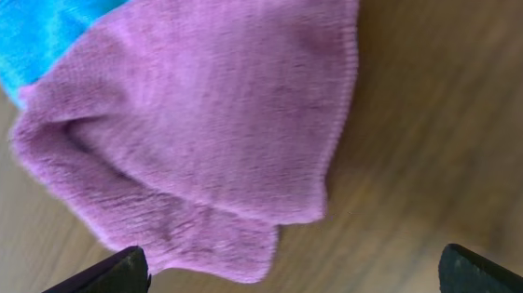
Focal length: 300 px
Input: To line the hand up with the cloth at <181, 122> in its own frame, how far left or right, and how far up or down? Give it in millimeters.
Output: left by 58mm; up by 22mm
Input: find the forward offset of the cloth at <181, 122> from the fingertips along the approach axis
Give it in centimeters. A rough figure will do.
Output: 8cm
